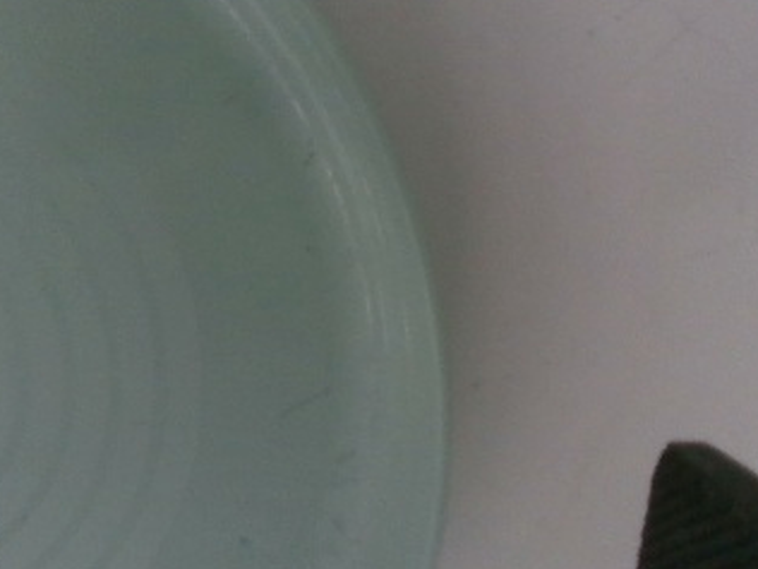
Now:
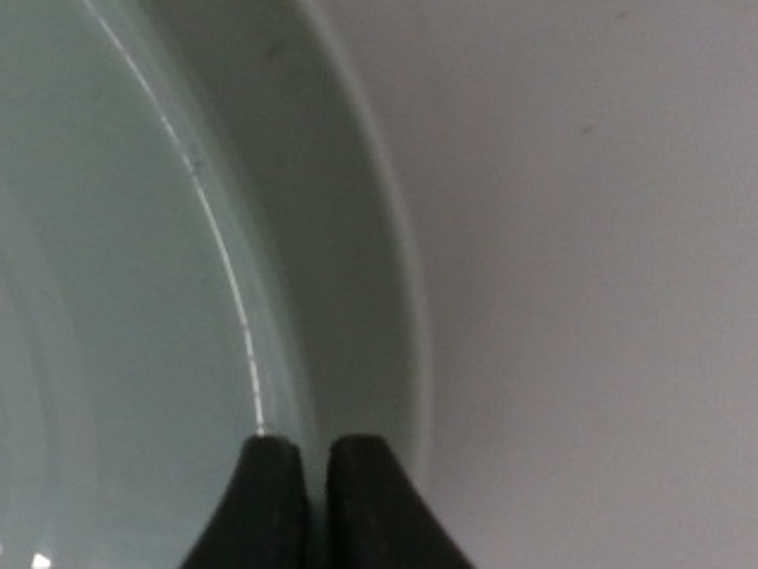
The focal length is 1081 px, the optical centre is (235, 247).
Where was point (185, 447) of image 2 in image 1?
out of view
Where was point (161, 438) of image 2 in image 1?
out of view
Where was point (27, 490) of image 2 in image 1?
out of view
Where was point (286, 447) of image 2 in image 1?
on the gripper
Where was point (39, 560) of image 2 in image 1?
out of view
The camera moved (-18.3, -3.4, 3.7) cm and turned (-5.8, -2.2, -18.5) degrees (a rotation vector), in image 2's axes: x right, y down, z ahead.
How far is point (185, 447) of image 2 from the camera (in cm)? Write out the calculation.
Match in image 1: out of view, so can't triangulate
Estimated depth ≈ 14.7 cm
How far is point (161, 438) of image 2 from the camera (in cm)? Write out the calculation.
Match in image 1: out of view, so can't triangulate
Estimated depth ≈ 14.8 cm
